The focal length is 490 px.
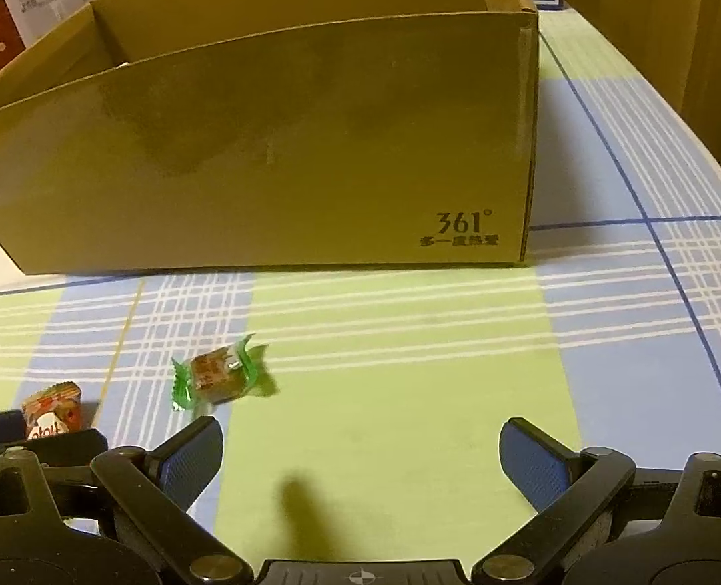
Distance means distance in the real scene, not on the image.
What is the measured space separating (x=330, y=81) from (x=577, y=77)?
28.7 centimetres

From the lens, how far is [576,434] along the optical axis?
0.18 meters

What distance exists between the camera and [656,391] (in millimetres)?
186

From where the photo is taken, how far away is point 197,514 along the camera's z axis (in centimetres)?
18.4

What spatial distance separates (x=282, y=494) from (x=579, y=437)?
0.12m

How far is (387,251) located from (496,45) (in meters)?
0.12

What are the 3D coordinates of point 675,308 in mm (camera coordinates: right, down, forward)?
(156, 7, 212)

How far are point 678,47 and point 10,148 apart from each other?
82.1 centimetres

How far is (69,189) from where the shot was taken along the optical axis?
231 millimetres

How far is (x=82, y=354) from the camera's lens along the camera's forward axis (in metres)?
0.25

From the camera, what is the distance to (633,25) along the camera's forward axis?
0.56 metres

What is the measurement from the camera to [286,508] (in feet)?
0.60

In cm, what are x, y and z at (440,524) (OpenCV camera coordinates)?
(3.0, 8.6, 16.9)

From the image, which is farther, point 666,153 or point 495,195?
point 666,153

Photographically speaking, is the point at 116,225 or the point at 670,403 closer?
the point at 670,403

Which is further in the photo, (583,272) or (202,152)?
(583,272)

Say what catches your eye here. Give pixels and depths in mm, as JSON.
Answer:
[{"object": "open cardboard box", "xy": [296, 144], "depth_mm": 199}, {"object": "green-wrapped candy", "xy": [220, 371], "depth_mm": 214}]

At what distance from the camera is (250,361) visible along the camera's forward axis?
0.724 ft
